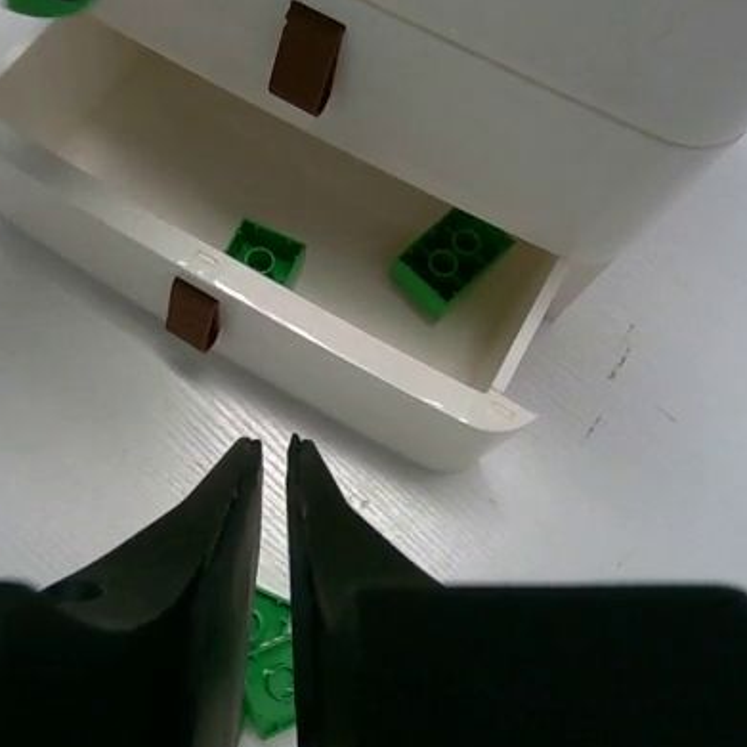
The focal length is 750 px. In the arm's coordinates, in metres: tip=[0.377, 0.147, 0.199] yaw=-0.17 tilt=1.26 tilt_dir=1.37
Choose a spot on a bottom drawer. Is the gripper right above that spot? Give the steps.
Bottom drawer: at (128, 163)
Spot straight below the gripper: (255, 569)
Error right in the picture: about -0.069 m
Error up in the picture: about 0.196 m
Picture right, in the arm's axes = (cos(yaw), sin(yaw)) = (cos(-0.17), sin(-0.17)) = (0.986, -0.169)
Picture up, in the arm's axes = (-sin(yaw), cos(yaw)) = (0.169, 0.986)
Move = error right * picture right + error up * picture up = -0.069 * (0.986, -0.169) + 0.196 * (0.169, 0.986) = (-0.035, 0.205) m
New position = tip + move = (0.377, 0.147) + (-0.035, 0.205) = (0.342, 0.352) m
Length of the move = sqrt((-0.035)^2 + 0.205^2) = 0.208 m
Lined up (within 0.02 m)? 0.208 >= 0.02, so no
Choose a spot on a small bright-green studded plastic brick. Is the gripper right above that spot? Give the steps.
Small bright-green studded plastic brick: at (264, 249)
Spot straight below the gripper: (255, 569)
Error right in the picture: about -0.001 m
Error up in the picture: about 0.134 m
Picture right, in the arm's axes = (cos(yaw), sin(yaw)) = (cos(-0.17), sin(-0.17)) = (0.986, -0.169)
Picture up, in the arm's axes = (-sin(yaw), cos(yaw)) = (0.169, 0.986)
Move = error right * picture right + error up * picture up = -0.001 * (0.986, -0.169) + 0.134 * (0.169, 0.986) = (0.022, 0.132) m
New position = tip + move = (0.377, 0.147) + (0.022, 0.132) = (0.399, 0.279) m
Length of the move = sqrt(0.022^2 + 0.132^2) = 0.134 m
Lined up (within 0.02 m)? 0.134 >= 0.02, so no
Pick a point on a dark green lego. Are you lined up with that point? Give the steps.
Dark green lego: at (461, 247)
Spot straight below the gripper: (255, 569)
Error right in the picture: about 0.091 m
Error up in the picture: about 0.143 m
Picture right, in the arm's axes = (cos(yaw), sin(yaw)) = (cos(-0.17), sin(-0.17)) = (0.986, -0.169)
Picture up, in the arm's axes = (-sin(yaw), cos(yaw)) = (0.169, 0.986)
Move = error right * picture right + error up * picture up = 0.091 * (0.986, -0.169) + 0.143 * (0.169, 0.986) = (0.114, 0.126) m
New position = tip + move = (0.377, 0.147) + (0.114, 0.126) = (0.491, 0.273) m
Length of the move = sqrt(0.114^2 + 0.126^2) = 0.170 m
Lined up (within 0.02 m)? 0.170 >= 0.02, so no
